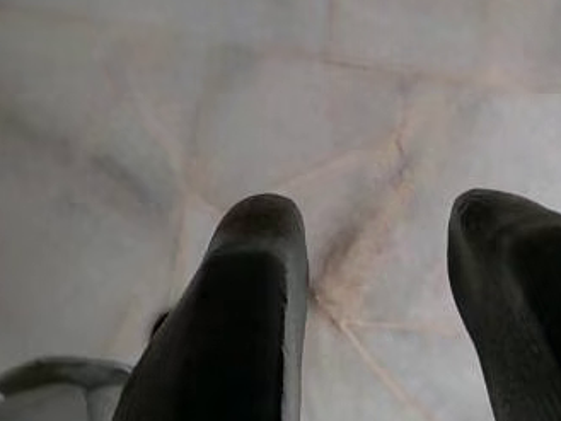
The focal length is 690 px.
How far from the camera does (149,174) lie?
2.241 ft

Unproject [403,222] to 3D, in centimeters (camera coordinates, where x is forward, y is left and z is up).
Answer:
(67.3, -12.1, -1.1)

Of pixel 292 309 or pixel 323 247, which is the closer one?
pixel 292 309

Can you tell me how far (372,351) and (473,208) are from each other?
595 millimetres

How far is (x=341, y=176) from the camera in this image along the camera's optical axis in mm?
676

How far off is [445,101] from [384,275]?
7.23 inches

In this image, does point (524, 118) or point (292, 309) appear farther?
point (524, 118)

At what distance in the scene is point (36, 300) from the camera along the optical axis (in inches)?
26.86

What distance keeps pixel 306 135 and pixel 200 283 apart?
0.612 metres

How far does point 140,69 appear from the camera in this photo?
0.687m

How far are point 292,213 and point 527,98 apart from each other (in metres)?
0.641

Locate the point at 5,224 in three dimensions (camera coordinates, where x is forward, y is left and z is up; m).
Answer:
(0.686, 0.270, -0.013)

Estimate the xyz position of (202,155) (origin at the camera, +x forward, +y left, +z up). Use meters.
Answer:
(0.682, 0.078, 0.055)

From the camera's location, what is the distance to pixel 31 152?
68.8 cm

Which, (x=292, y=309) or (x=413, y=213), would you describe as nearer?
(x=292, y=309)

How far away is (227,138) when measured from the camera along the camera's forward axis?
0.681 metres

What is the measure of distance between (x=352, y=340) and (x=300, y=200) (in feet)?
0.472

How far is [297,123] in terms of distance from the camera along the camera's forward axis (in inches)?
26.76

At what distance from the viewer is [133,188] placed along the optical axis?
2.241ft

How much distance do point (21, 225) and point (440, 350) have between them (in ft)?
1.402

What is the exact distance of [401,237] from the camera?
67.2 cm
